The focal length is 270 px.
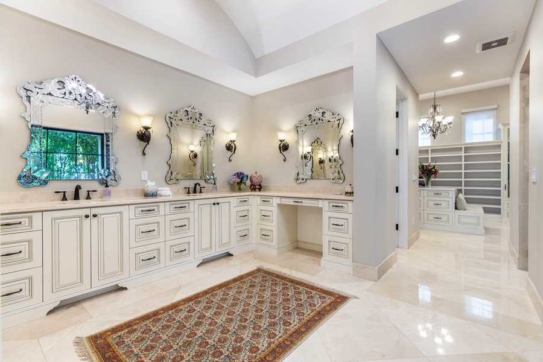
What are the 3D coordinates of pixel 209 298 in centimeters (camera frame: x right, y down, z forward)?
(-60, 113, 262)

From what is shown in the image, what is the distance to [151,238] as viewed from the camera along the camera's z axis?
3012 mm

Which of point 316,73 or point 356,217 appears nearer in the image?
point 356,217

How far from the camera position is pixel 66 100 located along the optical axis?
9.45 feet

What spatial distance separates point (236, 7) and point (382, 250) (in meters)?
3.56

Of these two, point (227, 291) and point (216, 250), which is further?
point (216, 250)

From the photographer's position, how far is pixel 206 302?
8.34ft

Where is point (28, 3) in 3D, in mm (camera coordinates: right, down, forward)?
(-2252, -1638, 2527)

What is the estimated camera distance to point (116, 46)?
128 inches

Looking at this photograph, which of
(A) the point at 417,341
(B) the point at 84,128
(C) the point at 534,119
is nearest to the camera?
(A) the point at 417,341

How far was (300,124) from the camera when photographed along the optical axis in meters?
4.41

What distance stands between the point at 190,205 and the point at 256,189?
5.03 ft

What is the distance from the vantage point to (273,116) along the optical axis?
15.7 feet

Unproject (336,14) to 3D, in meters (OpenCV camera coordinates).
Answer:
(0.77, -1.96, 3.23)

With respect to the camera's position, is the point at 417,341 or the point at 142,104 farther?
the point at 142,104

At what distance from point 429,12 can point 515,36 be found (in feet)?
3.94

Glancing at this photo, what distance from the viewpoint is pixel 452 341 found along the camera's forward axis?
6.43ft

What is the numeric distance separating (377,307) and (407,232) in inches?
84.6

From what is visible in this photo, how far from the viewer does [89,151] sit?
304cm

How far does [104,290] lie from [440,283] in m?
3.50

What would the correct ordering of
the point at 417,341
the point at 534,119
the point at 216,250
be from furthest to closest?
the point at 216,250
the point at 534,119
the point at 417,341

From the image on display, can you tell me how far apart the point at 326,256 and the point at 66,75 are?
358cm

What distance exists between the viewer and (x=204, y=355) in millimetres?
1853
